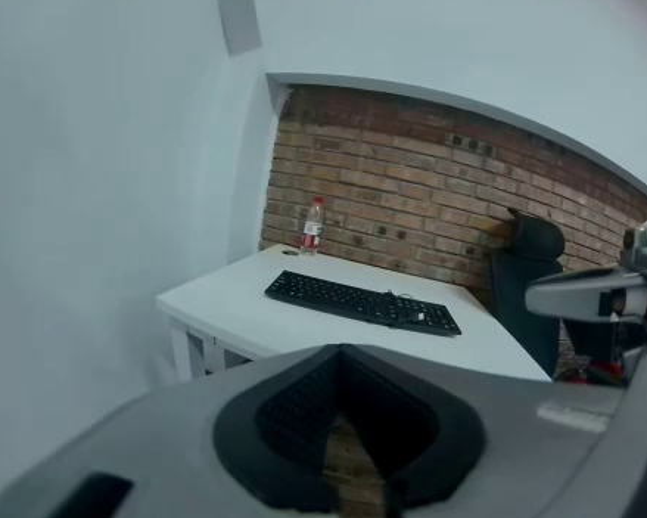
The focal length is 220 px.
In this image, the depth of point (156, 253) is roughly 62 centimetres.
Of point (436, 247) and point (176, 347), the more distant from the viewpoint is point (436, 247).
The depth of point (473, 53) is 48 centimetres.
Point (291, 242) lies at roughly 93 centimetres from the camera.
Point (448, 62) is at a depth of 51 centimetres.
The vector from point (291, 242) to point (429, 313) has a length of 62 centimetres.
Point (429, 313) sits 49 centimetres from the camera.
